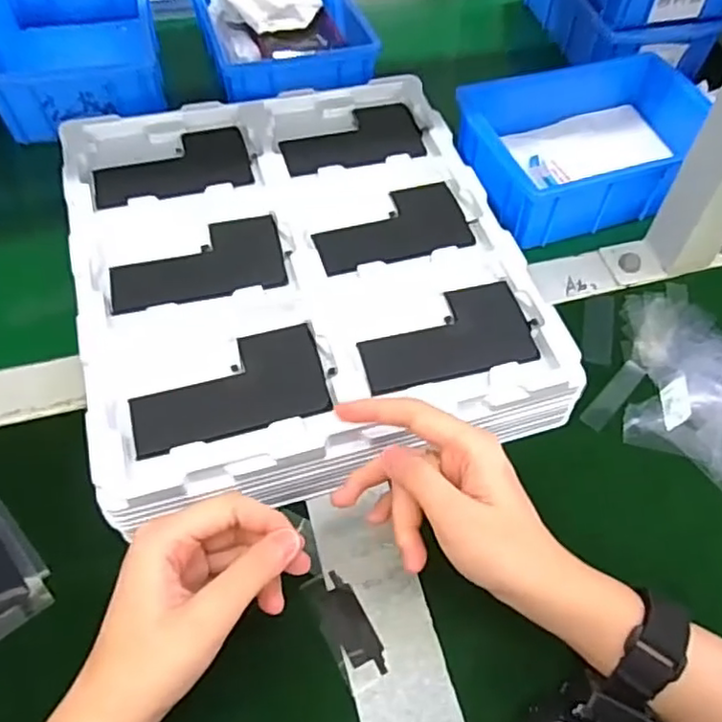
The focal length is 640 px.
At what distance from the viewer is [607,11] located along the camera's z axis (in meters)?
0.570

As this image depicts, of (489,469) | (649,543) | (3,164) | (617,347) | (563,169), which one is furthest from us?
(3,164)

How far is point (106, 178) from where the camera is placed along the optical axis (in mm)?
469

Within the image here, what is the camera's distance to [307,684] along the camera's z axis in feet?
1.050

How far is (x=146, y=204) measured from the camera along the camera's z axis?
0.453 metres

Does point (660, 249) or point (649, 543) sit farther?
point (660, 249)

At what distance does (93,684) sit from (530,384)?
26.1 centimetres

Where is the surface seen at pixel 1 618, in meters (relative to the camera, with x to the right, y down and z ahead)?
(-0.185, 0.135, 0.342)

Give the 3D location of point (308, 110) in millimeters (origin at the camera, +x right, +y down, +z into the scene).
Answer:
(-38, -194, 519)

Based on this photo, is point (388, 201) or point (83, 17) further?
point (83, 17)

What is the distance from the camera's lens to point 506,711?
1.006ft

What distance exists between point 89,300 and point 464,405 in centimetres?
23.2

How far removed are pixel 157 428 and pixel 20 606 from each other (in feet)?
0.382

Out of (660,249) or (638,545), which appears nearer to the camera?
(638,545)

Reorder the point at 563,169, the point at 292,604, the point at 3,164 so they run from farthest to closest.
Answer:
the point at 3,164
the point at 563,169
the point at 292,604

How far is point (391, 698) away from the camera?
0.314m

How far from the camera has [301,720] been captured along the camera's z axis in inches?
12.24

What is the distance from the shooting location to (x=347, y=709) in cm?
31.2

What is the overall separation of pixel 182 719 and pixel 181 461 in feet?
0.413

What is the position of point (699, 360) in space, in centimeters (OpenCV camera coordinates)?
(24.1, 0.0, 43.3)

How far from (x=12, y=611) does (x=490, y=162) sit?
0.427 metres

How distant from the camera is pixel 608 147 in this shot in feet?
1.833

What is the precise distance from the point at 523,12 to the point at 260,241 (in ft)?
1.654
